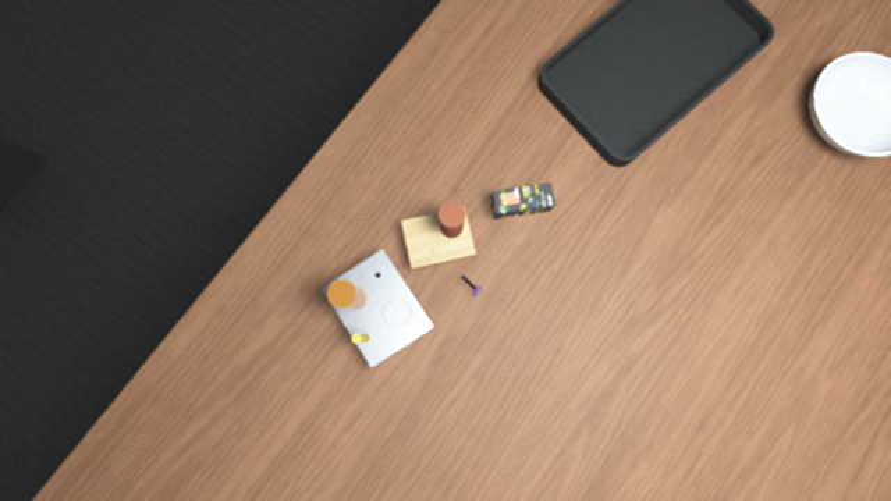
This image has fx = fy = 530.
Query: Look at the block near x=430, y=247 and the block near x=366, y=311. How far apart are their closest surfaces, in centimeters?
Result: approx. 1.4 cm
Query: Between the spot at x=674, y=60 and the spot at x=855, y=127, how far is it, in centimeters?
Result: approx. 21.5 cm
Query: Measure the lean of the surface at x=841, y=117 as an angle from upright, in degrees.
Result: approx. 90 degrees
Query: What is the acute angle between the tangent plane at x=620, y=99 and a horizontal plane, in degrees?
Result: approx. 0 degrees
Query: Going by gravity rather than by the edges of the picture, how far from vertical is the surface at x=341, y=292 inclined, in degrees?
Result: approx. 90 degrees
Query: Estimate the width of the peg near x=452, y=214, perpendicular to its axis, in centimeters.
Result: approx. 2.5 cm
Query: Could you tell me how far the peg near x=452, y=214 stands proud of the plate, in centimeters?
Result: approx. 5.8 cm
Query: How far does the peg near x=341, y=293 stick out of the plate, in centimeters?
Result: approx. 6.6 cm
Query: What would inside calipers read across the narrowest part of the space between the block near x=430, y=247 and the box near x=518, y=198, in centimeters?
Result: approx. 3.0 cm
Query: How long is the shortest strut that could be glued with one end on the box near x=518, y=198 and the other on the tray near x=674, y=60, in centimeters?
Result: approx. 7.3 cm
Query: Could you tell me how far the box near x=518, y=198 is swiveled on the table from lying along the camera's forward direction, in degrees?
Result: approx. 81 degrees
